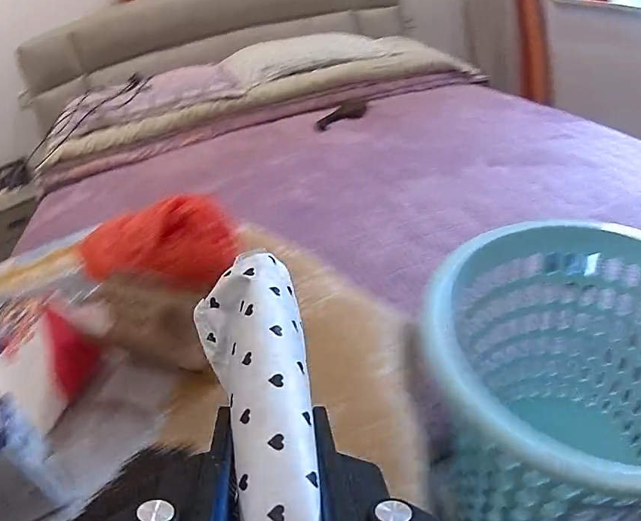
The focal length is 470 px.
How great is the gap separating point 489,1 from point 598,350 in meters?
2.425

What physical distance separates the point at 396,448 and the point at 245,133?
1.434 m

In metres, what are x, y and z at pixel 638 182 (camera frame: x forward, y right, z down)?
(0.862, 0.718, -0.196)

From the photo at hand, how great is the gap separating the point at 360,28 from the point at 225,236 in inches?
87.57

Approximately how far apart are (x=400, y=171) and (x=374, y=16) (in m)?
1.611

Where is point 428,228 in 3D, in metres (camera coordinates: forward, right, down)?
(0.777, 0.184, -0.056)

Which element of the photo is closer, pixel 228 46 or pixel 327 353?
pixel 327 353

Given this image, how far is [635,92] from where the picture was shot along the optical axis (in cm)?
158.5

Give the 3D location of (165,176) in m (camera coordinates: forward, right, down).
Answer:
(1.270, -0.437, -0.247)

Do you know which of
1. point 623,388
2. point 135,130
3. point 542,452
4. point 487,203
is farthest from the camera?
point 135,130

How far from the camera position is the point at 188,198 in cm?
32.3

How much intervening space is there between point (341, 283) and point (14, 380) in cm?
23.5

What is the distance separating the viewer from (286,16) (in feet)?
6.746

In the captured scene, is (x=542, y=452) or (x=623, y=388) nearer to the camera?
(x=542, y=452)

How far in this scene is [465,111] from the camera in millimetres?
1414

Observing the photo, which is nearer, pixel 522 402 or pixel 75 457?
pixel 75 457

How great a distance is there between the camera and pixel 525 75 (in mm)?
2130

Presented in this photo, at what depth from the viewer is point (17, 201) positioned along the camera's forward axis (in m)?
1.839

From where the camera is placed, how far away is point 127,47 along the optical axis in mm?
1865

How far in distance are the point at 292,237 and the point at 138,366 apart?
55.4 centimetres

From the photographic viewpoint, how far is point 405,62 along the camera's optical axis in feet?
5.774

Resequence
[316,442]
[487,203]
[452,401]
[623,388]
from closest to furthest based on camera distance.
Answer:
[316,442], [452,401], [623,388], [487,203]

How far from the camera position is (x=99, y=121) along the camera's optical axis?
151.1 cm
